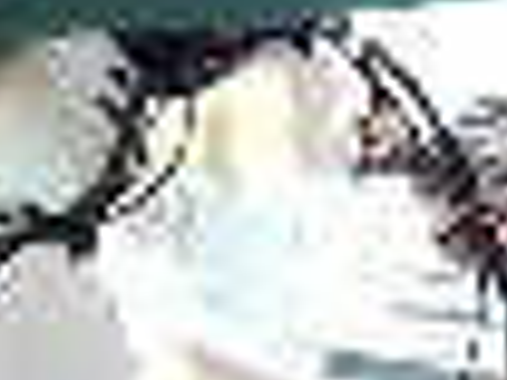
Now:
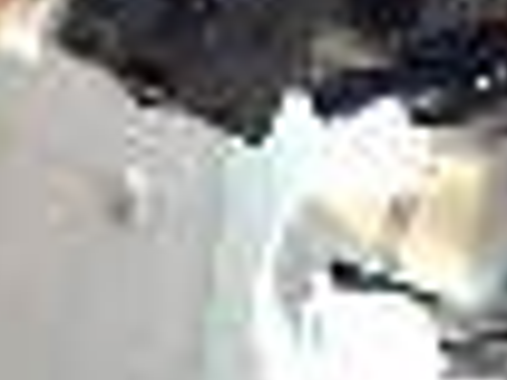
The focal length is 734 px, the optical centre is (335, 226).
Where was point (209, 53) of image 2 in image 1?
moved
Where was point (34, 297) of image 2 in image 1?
hidden
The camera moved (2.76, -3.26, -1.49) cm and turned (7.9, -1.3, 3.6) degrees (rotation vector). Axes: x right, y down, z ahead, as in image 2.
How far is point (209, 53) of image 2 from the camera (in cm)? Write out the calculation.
Same point in image 1: it moved, so can't triangulate
Depth by eye ~ 18.2 cm
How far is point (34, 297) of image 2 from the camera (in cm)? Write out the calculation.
Same point in image 1: hidden, so can't triangulate
Depth by eye ~ 247.0 cm
